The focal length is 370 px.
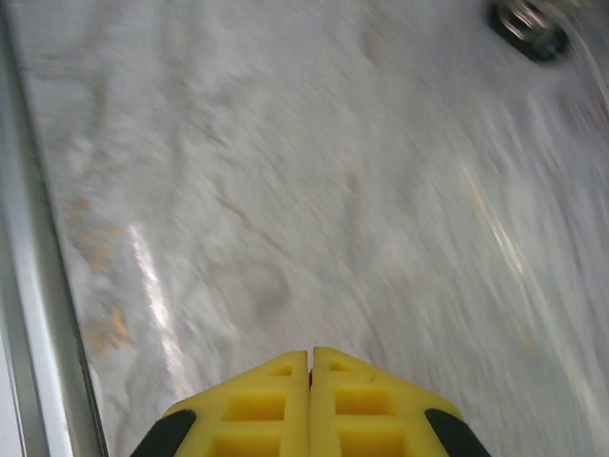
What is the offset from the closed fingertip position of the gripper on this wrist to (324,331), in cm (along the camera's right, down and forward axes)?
(0.7, 0.7, 6.0)

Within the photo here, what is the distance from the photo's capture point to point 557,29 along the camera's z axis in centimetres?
19.0

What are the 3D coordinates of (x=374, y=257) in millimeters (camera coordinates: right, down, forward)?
(30, 12, 161)

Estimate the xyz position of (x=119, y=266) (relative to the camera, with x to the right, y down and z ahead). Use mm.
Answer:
(-81, 16, 161)

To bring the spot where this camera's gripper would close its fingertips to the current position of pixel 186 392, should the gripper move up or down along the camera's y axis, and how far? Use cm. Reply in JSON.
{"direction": "down", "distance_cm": 3.0}

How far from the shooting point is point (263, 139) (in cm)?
17.5

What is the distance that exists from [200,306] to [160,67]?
0.397ft

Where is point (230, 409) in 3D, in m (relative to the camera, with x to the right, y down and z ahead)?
(-0.014, 0.034, 0.069)

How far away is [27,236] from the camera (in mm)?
165

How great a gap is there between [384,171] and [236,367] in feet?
0.350

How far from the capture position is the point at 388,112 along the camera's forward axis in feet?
0.587

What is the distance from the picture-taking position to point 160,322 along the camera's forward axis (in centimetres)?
15.5

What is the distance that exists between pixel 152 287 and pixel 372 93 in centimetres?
13.6

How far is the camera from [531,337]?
0.153 m

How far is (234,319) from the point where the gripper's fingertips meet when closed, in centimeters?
6.9

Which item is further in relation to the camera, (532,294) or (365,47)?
(365,47)

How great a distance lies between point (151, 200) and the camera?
0.168 metres

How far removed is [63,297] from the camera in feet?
0.522

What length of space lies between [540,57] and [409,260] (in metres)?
0.128

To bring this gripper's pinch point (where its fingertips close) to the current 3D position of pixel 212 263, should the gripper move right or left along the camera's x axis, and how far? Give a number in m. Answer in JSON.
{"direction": "left", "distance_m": 0.041}

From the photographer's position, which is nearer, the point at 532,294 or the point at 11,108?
the point at 532,294

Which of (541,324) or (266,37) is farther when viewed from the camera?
(266,37)

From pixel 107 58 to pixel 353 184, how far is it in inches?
5.54

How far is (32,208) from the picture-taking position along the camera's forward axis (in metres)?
0.169

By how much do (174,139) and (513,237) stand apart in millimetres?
161
